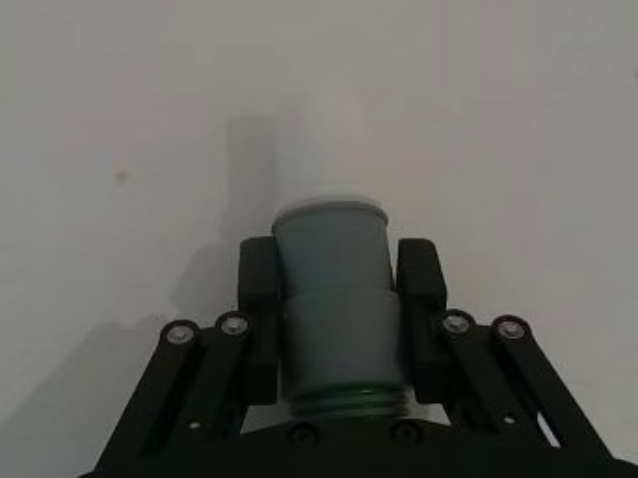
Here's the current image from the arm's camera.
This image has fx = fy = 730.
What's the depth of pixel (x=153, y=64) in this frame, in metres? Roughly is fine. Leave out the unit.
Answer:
0.18
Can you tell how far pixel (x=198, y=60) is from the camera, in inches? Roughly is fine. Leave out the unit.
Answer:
7
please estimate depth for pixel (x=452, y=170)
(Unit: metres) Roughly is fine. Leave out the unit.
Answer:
0.19
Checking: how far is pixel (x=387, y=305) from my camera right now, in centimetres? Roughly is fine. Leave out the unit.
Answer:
15
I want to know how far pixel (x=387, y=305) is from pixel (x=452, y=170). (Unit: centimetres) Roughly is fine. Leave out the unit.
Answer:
5
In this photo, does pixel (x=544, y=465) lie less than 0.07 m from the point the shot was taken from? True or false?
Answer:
false
